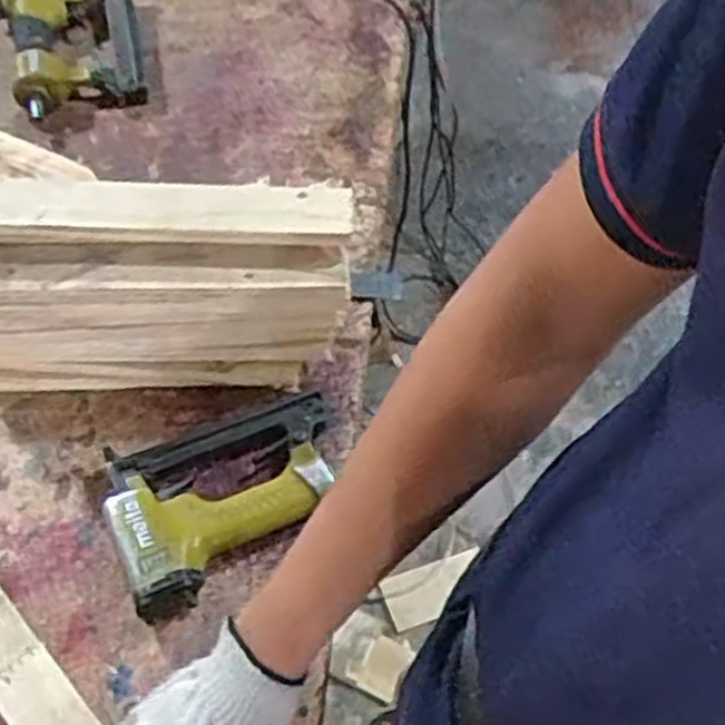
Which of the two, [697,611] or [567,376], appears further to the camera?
[567,376]

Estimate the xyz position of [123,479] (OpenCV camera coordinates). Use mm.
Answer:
(-175, 86, 636)

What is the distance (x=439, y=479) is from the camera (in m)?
0.457

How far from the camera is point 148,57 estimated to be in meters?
0.942

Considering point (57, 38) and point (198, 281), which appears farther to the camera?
point (57, 38)

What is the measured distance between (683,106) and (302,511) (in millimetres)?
406

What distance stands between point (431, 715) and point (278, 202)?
1.239 feet

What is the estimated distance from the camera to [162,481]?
2.163 ft

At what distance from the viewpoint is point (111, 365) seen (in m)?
0.695

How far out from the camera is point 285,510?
2.069 ft

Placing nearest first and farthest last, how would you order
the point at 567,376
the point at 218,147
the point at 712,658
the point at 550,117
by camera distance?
the point at 712,658
the point at 567,376
the point at 218,147
the point at 550,117

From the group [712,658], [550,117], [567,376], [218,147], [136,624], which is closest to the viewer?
[712,658]

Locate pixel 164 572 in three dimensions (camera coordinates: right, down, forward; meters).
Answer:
(-0.134, 0.142, 0.583)

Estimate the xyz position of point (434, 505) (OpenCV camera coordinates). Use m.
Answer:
(0.039, 0.076, 0.462)

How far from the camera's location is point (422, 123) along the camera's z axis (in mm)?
1584

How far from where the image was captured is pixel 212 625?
1.986 ft

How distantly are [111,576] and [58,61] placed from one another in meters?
0.555

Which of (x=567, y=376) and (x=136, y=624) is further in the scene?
(x=136, y=624)

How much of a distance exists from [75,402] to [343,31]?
0.504m

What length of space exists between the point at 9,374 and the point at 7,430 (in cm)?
4.6

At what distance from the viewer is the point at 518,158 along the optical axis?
1714 mm

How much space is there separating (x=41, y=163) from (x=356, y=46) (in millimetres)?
356

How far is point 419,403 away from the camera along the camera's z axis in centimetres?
44.7
